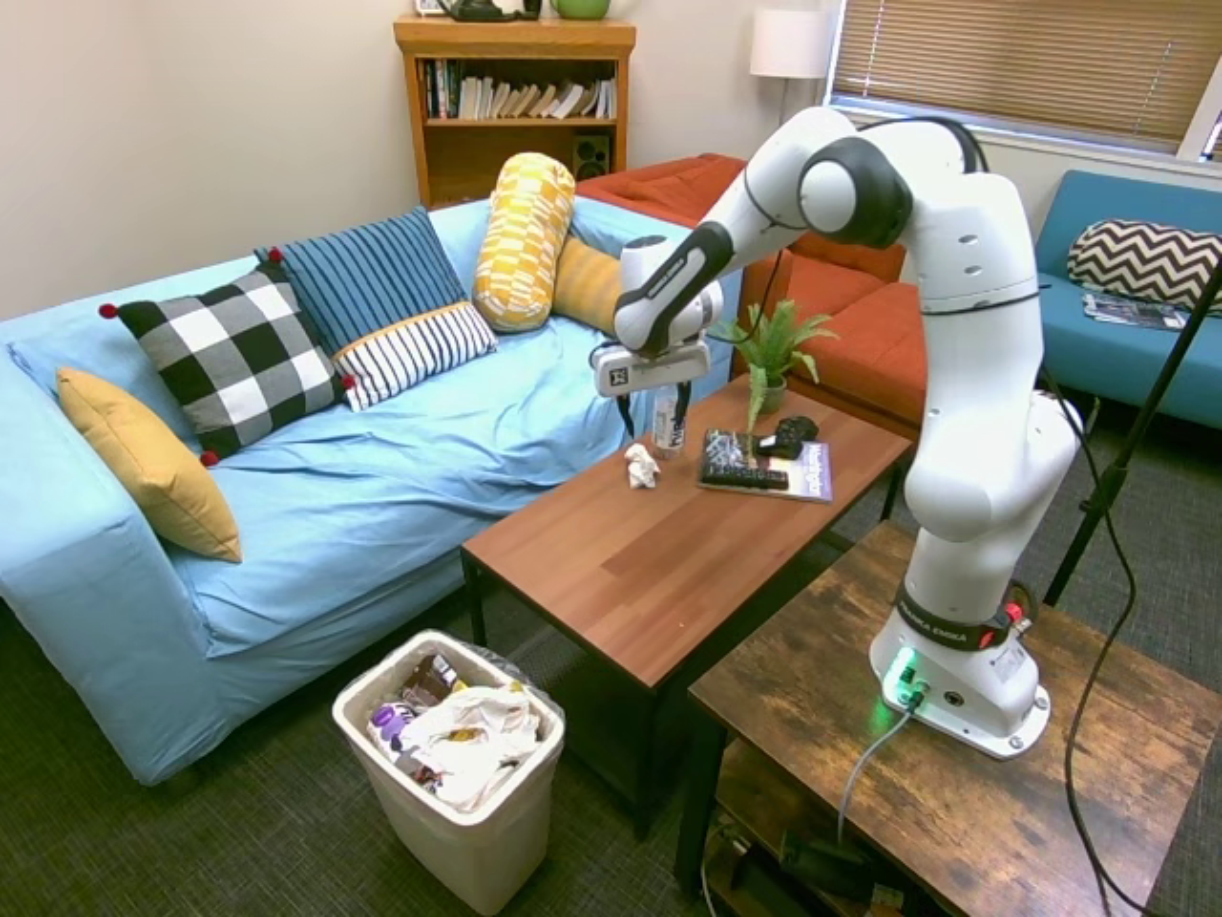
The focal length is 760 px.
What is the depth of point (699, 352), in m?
1.278
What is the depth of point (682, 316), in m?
1.093
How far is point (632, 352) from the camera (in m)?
1.101
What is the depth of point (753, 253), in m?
0.947
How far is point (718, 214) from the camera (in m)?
0.940
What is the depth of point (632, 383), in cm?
128.1
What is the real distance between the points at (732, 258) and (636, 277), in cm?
23.9
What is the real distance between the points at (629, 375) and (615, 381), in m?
0.024
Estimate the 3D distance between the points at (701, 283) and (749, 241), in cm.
8.1
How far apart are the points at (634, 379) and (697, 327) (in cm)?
18.4
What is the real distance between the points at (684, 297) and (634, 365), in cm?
27.8
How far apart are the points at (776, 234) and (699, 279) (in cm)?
11.0
